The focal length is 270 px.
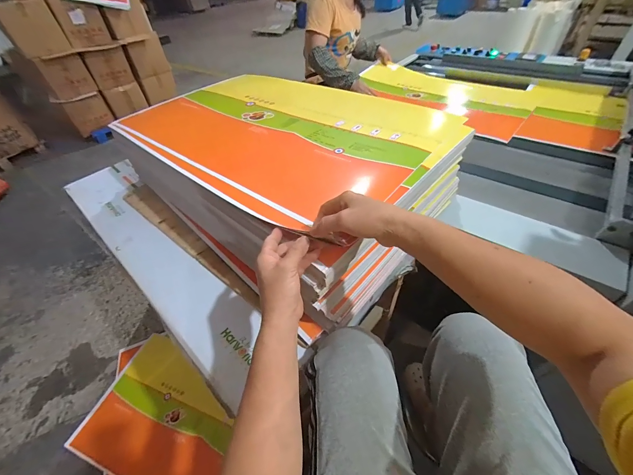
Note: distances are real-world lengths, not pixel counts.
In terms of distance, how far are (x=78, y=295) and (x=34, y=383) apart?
46.9 cm

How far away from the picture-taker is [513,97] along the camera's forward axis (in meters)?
1.23

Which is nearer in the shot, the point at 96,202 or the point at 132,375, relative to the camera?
the point at 96,202

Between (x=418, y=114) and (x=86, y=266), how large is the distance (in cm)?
201.7

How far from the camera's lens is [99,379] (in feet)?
4.11

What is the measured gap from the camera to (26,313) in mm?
1431

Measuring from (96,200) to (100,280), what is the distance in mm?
1061

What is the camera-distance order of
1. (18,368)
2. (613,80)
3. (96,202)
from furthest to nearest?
(18,368), (613,80), (96,202)

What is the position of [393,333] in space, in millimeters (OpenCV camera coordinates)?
(350, 437, 1250)

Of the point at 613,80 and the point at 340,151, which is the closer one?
the point at 340,151

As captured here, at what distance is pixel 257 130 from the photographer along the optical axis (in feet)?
2.20

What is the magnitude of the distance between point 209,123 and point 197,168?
224 mm

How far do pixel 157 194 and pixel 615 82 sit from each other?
1779mm

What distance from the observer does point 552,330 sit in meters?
0.25

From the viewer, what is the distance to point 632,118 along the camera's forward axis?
837 mm

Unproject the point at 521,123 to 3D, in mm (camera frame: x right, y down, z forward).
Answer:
(776, -431, 1036)

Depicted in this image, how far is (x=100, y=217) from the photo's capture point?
2.597 feet

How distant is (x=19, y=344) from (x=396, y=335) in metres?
1.83

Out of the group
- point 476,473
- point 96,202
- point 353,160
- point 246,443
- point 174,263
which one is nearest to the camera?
point 246,443

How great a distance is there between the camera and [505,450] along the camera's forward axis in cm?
35.1

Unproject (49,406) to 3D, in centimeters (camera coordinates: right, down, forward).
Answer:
(-113.9, 71.9, 116.3)

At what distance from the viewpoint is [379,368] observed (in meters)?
0.40

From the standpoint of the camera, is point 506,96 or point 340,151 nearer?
point 340,151
